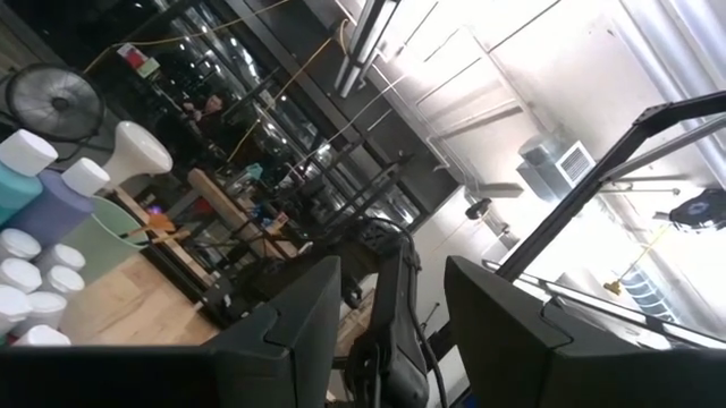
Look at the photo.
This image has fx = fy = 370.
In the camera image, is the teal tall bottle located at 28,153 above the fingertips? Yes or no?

yes

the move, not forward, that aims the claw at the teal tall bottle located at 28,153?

0.248 m to the left, then 0.004 m up

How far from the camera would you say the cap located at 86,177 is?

0.306 m

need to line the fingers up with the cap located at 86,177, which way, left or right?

left

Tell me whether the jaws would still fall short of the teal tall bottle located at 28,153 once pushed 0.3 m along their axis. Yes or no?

no

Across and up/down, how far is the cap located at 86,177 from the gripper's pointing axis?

0.246 m to the left, then 0.025 m down

